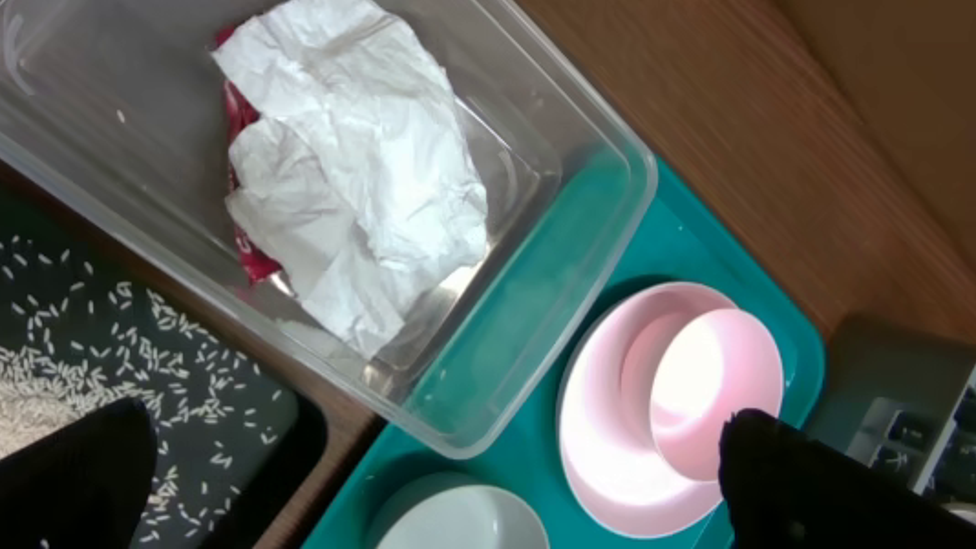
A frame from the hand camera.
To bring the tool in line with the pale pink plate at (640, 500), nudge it right.
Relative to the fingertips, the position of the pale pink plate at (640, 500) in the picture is lower.
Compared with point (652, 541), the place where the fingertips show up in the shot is higher.
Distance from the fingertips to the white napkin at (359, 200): 22 cm.
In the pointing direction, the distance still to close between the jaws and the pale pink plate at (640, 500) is 24 cm.
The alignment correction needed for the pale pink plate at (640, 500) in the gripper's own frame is 15 cm right and 31 cm down.
